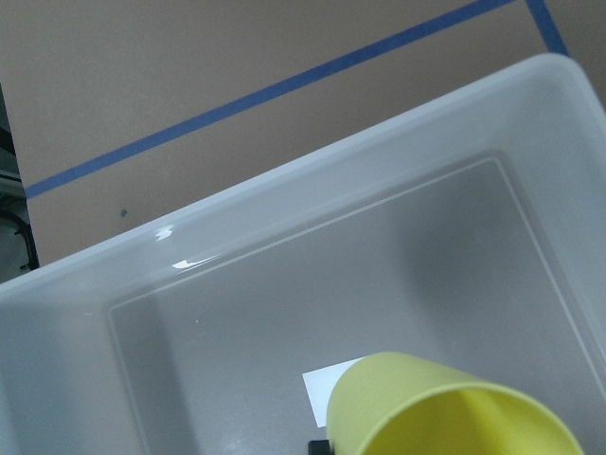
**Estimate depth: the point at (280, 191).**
Maybe 8.8 in.

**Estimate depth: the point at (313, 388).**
Maybe 11.1 in.

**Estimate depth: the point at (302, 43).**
Maybe 12.1 in.

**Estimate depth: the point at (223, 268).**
Maybe 11.9 in.

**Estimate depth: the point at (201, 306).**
Maybe 12.0 in.

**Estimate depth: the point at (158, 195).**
Maybe 12.6 in.

